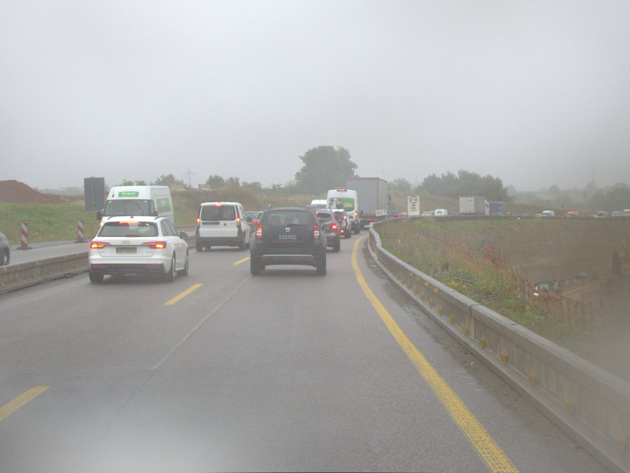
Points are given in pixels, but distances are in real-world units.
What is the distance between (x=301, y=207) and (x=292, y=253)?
1071 mm

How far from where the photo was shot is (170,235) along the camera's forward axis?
28.0 metres

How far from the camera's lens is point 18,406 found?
10.7 meters

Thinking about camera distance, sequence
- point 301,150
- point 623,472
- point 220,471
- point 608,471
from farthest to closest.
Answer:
1. point 301,150
2. point 608,471
3. point 220,471
4. point 623,472

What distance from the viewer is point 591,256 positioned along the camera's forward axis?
7.54 metres

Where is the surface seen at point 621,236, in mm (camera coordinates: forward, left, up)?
(7485, -1703, -1)

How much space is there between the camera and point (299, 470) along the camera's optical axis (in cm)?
803

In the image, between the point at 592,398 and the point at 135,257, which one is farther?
the point at 135,257

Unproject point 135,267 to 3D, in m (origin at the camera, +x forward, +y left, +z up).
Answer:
(27.55, 3.67, -0.62)

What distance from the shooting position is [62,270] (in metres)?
29.6

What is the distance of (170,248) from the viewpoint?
90.9 ft

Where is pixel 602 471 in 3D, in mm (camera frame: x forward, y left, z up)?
(7610, -1619, -1312)

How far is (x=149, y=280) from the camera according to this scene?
27.6m

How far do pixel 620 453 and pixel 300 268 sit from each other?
77.1 feet

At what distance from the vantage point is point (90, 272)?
1280 inches

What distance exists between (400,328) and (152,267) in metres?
10.7

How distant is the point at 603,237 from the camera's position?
24.3 ft

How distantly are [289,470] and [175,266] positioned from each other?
19873 millimetres

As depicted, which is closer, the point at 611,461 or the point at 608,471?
the point at 611,461

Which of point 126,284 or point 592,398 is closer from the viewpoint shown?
point 592,398

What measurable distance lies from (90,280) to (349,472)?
20.4m

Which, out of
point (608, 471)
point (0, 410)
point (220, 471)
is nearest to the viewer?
point (220, 471)

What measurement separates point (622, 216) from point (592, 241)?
232mm
